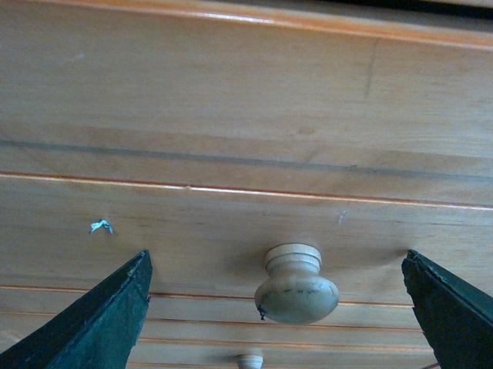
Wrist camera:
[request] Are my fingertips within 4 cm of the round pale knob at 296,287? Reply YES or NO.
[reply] YES
